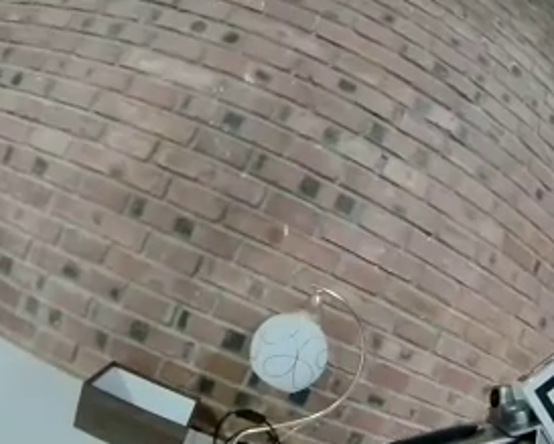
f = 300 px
depth to pixel (457, 65) (mm) ... 698
depth to pixel (321, 27) (mm) ... 677
depth to pixel (504, 209) (mm) ... 665
depth to pixel (382, 349) (mm) ... 605
depth to pixel (528, 226) (mm) ... 668
depth to pixel (45, 209) (mm) ... 587
